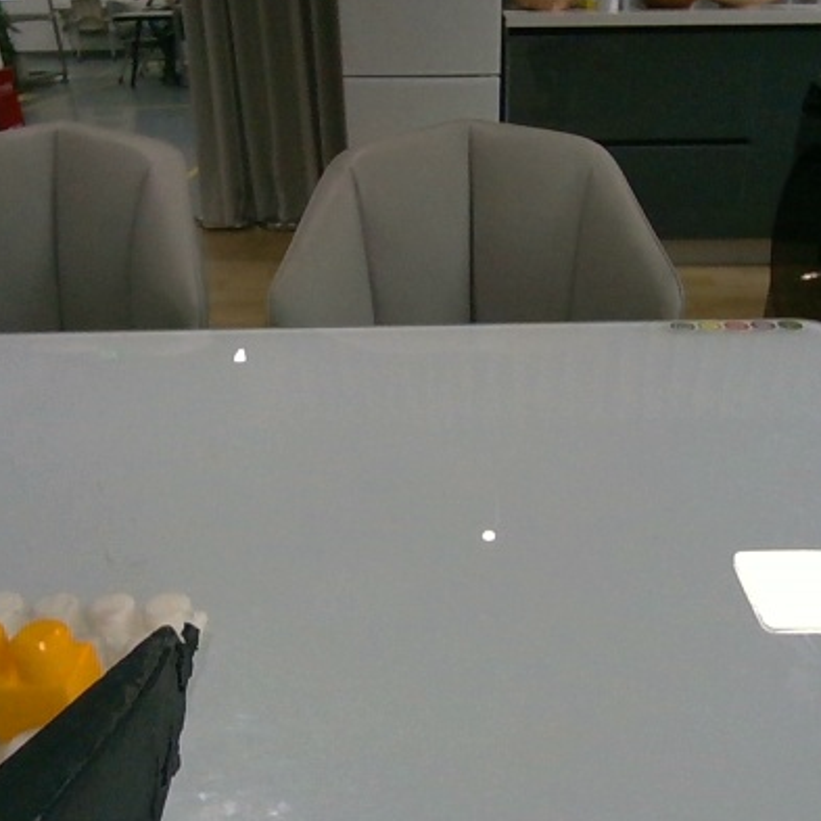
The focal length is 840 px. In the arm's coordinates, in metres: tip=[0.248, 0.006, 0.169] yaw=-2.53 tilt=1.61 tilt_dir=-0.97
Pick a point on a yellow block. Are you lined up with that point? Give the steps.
Yellow block: at (11, 675)
Going straight down, the gripper lands: below the picture
Error right in the picture ~ -0.203 m
Error up in the picture ~ 0.207 m
Picture right, in the arm's axes = (cos(yaw), sin(yaw)) = (cos(-2.53), sin(-2.53)) = (-0.819, -0.574)
Picture up, in the arm's axes = (-sin(yaw), cos(yaw)) = (0.574, -0.819)
Move = error right * picture right + error up * picture up = -0.203 * (-0.819, -0.574) + 0.207 * (0.574, -0.819) = (0.285, -0.053) m
Target = tip + move = (0.248, 0.006) + (0.285, -0.053) = (0.533, -0.047) m
Distance to move = sqrt(0.285**2 + (-0.053)**2) = 0.290 m
Lined up (within 0.02 m)? 0.290 >= 0.02, so no
